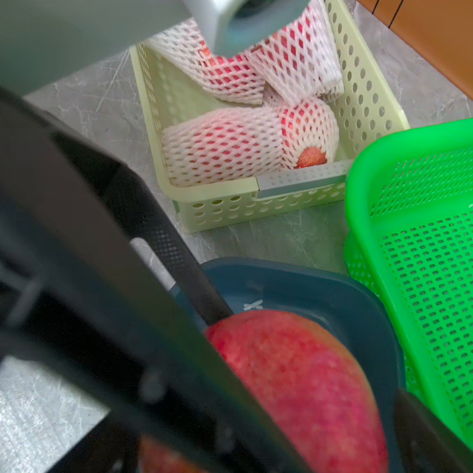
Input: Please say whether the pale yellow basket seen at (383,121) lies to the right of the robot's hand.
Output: Yes.
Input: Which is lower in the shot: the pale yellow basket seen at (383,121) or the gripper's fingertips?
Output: The gripper's fingertips.
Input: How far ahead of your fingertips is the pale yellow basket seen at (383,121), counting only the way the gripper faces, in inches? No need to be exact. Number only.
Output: 9
